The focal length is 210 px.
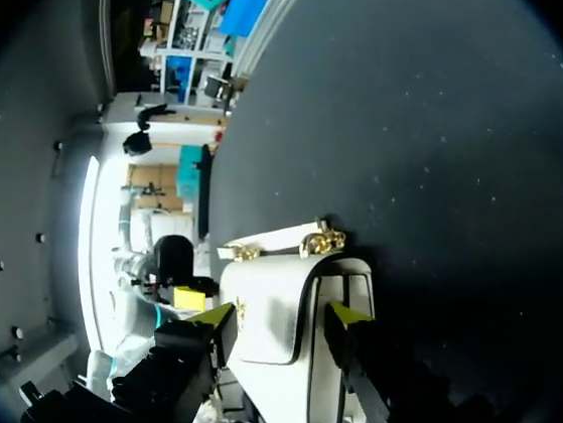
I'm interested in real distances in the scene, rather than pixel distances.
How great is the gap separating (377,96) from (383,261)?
10.2 centimetres

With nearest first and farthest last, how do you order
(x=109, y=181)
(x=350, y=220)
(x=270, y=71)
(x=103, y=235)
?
(x=350, y=220) < (x=270, y=71) < (x=103, y=235) < (x=109, y=181)

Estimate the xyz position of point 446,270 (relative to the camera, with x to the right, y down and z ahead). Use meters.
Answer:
(0.074, 0.025, 0.072)

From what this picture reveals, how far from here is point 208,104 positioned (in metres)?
3.19

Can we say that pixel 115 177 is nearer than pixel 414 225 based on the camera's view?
No

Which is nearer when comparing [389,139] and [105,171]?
[389,139]

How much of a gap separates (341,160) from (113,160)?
381.9cm

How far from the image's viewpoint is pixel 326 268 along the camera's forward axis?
0.366ft

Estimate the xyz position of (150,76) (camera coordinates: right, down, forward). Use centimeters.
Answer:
(-219.4, -234.1, 257.3)

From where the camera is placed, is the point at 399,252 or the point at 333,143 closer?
the point at 399,252

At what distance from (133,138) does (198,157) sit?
1.99m

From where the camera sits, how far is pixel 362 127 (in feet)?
0.41

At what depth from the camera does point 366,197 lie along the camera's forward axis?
0.12 meters

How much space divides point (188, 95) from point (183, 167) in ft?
7.88

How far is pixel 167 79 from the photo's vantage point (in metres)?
2.58

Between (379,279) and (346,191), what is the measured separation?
0.06 metres

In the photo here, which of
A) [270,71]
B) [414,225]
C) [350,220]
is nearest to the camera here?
[414,225]

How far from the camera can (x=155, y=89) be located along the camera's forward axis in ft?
9.47

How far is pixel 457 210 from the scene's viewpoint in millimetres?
70

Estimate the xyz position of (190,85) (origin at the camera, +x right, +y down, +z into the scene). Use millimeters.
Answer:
(-1391, -1985, 2684)

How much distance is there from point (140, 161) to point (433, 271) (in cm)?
374.0

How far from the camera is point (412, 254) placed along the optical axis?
90 millimetres

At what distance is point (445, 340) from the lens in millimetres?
63
